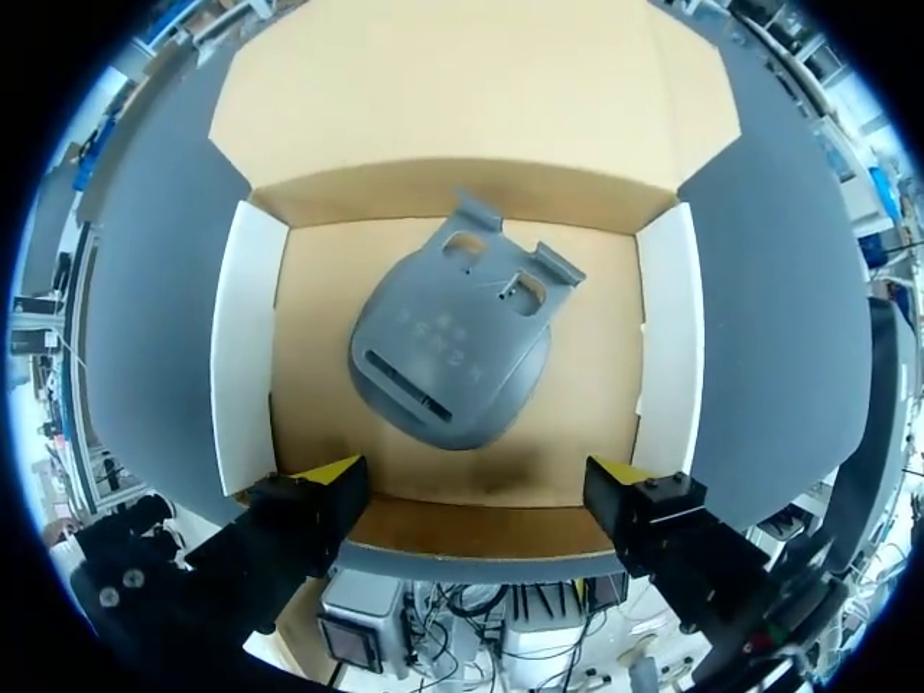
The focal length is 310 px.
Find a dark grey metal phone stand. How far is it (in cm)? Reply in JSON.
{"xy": [451, 338], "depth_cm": 12.1}
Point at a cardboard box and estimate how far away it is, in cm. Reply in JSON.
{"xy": [569, 114], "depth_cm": 8.7}
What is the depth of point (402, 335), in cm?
12.2
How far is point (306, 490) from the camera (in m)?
0.07
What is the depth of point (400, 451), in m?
0.14
